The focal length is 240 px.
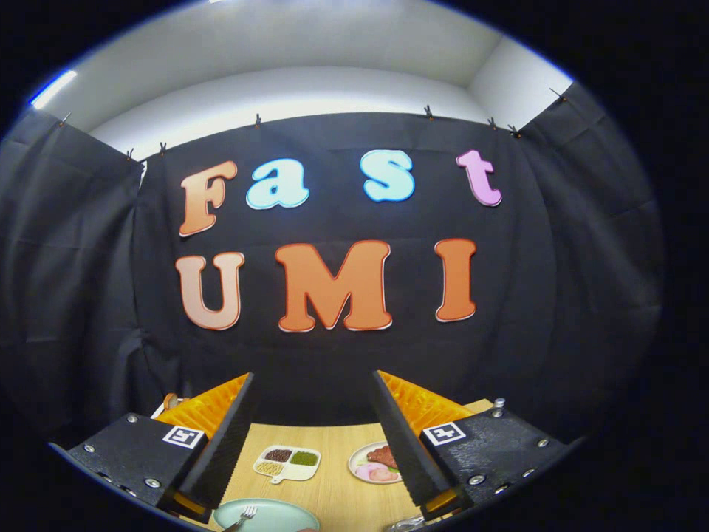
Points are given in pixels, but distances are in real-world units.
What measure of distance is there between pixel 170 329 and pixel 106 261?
0.482 metres

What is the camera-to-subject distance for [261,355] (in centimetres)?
75.0

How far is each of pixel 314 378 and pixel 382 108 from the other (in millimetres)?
1397

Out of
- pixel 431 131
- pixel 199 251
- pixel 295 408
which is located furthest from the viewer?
pixel 431 131

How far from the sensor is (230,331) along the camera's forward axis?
759 millimetres

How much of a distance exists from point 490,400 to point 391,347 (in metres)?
0.607

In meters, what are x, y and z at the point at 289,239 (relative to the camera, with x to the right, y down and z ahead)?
(-0.221, -0.107, 0.801)

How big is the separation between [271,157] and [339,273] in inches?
23.92

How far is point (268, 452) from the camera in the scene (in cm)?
44.3

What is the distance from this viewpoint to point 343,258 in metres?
0.799

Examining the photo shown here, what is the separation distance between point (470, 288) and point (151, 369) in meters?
1.386

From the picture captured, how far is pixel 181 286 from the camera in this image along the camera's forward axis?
30.64 inches

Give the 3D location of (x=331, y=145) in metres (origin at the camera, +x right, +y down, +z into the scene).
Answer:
(-0.073, -0.553, 0.859)

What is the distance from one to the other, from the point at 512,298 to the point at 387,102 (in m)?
1.198

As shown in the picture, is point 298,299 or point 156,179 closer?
point 298,299

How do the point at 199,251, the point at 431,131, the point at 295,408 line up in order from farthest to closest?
the point at 431,131 > the point at 199,251 > the point at 295,408

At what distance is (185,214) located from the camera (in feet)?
2.676

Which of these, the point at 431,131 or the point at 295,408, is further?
the point at 431,131

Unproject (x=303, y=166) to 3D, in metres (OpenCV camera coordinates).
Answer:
(-0.182, -0.440, 0.843)

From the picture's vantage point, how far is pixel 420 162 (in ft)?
2.841

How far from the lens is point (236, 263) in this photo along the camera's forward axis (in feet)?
2.565

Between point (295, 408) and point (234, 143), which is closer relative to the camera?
point (295, 408)

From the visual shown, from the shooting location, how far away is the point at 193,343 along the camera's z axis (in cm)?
76.0
